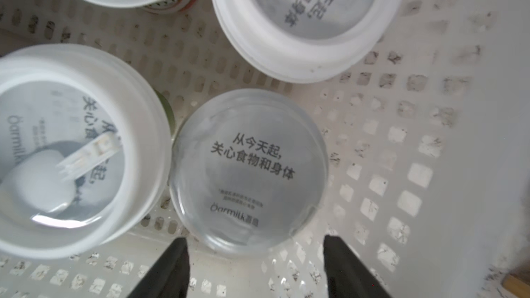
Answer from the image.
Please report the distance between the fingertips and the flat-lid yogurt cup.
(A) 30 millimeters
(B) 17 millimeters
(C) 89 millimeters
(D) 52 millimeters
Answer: (A)
